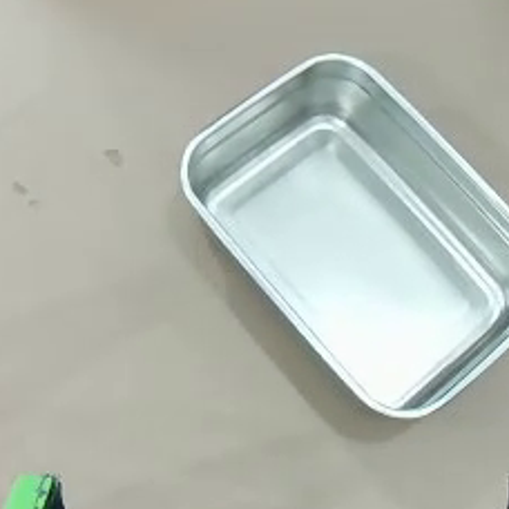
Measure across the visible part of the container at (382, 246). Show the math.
Real size ≈ 12.8 cm
Edge pixels: (280, 307), (455, 151)
Apparent size = √((455 − 280)² + (307 − 151)²) = 234 px
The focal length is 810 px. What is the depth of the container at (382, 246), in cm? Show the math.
Distance from the camera = focal length × real size / apparent size = 810 × 12.8 / 234 = 44.3 cm
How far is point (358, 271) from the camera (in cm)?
45.3
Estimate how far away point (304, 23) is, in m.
0.507
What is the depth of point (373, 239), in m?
0.459
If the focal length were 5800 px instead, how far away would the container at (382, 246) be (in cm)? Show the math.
Distance from the camera = focal length × real size / apparent size = 5800 × 12.8 / 234 = 317.3 cm
